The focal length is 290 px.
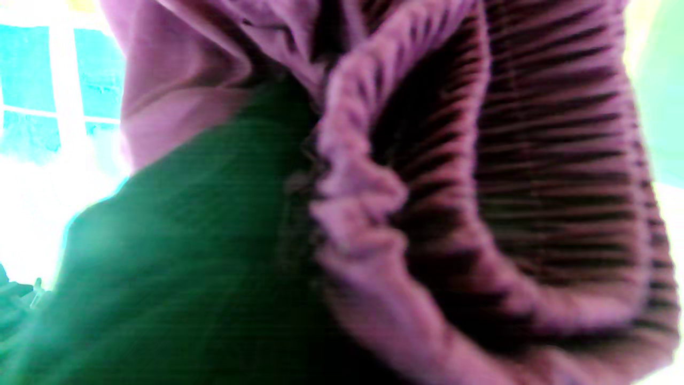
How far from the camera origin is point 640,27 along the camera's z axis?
44.9 centimetres

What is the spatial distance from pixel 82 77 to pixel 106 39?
0.13 m

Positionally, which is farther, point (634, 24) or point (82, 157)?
point (82, 157)

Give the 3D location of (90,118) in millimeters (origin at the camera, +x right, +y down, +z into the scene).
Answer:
(-674, -183, 763)

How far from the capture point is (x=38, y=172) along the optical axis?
82.5cm

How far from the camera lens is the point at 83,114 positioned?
2.508 ft

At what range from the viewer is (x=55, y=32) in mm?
718

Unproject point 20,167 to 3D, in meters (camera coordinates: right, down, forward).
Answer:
(-0.946, -0.061, 0.832)

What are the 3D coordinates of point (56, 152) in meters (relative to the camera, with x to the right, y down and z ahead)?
(-0.804, -0.099, 0.802)

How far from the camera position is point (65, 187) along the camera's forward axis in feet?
2.69

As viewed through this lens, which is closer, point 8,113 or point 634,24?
point 634,24

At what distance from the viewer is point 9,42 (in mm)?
751

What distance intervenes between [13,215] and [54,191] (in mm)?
198

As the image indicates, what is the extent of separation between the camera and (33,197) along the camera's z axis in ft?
2.78

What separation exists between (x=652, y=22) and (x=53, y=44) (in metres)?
1.26

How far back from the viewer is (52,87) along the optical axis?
0.76 meters

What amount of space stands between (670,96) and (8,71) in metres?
1.48

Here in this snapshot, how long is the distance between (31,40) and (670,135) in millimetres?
1401

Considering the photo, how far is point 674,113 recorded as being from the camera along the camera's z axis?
0.45 metres

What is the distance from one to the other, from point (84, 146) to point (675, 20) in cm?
126.8

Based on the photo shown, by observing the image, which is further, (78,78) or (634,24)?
(78,78)
